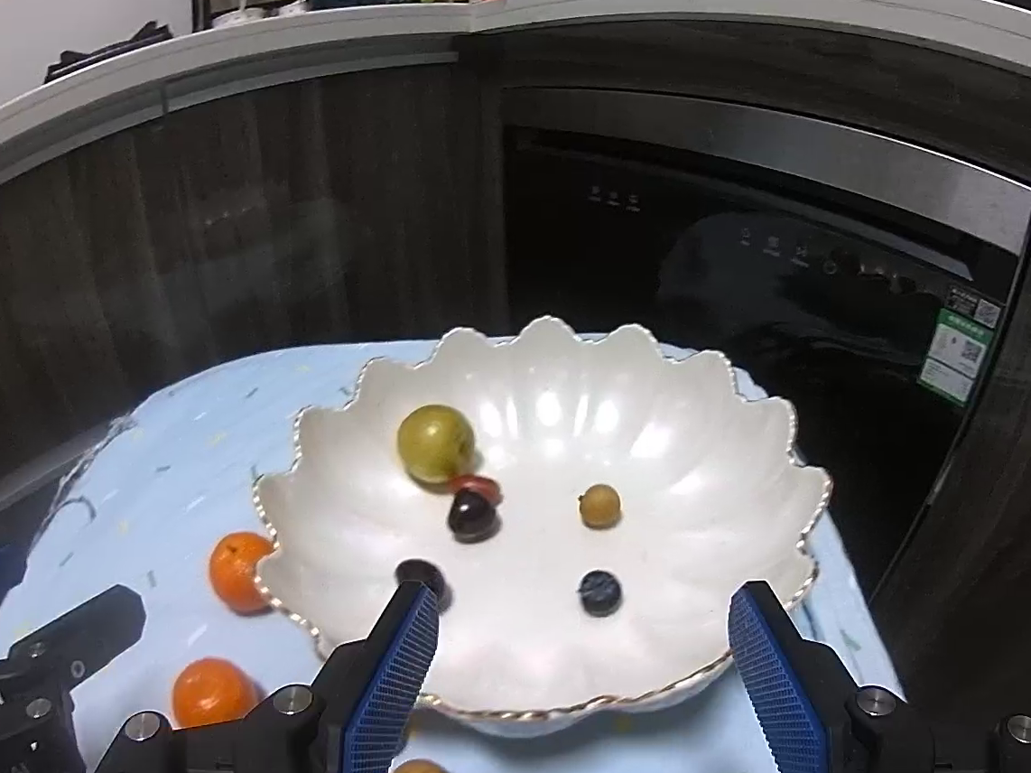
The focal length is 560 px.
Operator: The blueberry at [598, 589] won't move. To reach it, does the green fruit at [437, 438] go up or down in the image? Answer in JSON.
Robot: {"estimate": "down"}
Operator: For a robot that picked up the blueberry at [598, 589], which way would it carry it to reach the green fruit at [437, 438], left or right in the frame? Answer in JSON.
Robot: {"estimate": "left"}
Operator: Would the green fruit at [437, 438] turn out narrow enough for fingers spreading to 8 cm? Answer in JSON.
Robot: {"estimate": true}
